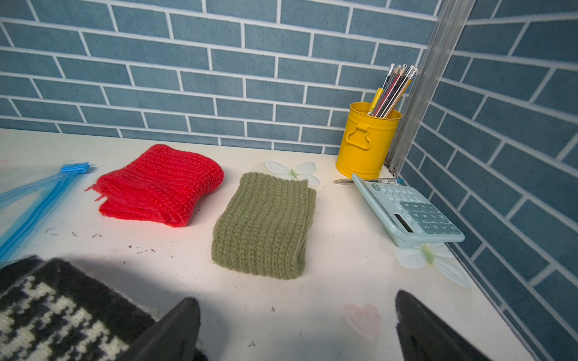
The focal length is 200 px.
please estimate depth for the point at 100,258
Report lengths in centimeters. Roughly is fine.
approx. 22 cm
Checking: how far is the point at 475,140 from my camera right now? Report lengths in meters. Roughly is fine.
approx. 0.32 m
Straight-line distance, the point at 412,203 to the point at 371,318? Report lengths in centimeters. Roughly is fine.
approx. 20 cm
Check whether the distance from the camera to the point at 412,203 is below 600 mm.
yes
